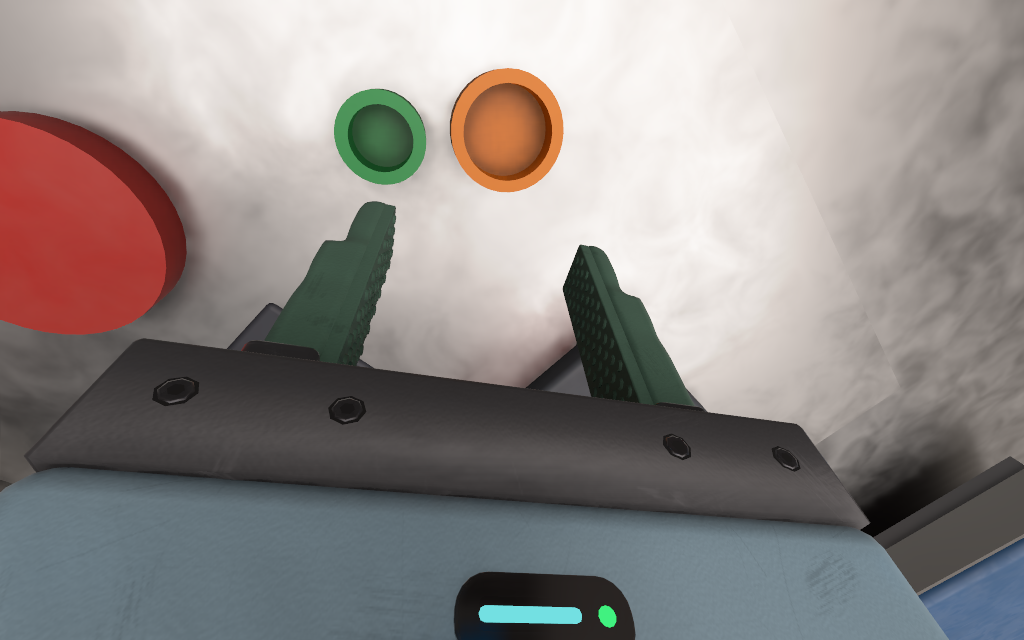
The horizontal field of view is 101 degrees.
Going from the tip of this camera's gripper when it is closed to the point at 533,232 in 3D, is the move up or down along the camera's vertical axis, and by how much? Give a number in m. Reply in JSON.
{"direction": "up", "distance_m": 0.045}

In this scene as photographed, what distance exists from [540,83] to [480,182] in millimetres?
73

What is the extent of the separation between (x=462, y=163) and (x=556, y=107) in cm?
7.2

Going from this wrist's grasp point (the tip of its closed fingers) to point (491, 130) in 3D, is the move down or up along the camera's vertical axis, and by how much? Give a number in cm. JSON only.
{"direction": "up", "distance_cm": 10.8}

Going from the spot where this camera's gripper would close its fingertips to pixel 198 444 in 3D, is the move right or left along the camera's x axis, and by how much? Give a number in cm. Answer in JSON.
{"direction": "left", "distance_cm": 2.7}

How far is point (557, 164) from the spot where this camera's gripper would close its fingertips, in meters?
0.194

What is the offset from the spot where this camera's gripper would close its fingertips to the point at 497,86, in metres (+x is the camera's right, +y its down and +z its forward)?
(0.000, -0.131, 0.134)

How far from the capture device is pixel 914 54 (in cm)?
37.0

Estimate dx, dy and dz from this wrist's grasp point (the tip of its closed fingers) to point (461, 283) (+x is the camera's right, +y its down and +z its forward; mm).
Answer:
(-32, -5, 198)

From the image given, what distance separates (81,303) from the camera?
277mm

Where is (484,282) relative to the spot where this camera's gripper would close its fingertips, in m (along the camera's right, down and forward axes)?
(-0.014, -0.006, 0.202)

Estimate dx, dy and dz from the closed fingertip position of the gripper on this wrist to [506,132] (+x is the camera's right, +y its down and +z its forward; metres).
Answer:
(0.005, -0.107, 0.149)

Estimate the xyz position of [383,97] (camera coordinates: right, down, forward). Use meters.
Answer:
(-0.078, -0.135, 0.258)

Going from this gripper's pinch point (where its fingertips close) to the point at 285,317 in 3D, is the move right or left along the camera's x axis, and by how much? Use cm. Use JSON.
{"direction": "left", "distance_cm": 3.7}

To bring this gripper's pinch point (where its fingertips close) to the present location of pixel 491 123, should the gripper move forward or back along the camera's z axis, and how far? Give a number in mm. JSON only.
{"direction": "forward", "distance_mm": 144}

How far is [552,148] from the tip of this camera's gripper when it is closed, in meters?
0.174

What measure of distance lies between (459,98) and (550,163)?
7.3 centimetres

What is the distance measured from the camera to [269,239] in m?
0.305

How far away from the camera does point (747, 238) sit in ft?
1.238

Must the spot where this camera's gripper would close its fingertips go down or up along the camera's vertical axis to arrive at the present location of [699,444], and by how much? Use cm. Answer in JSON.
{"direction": "down", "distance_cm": 4.5}
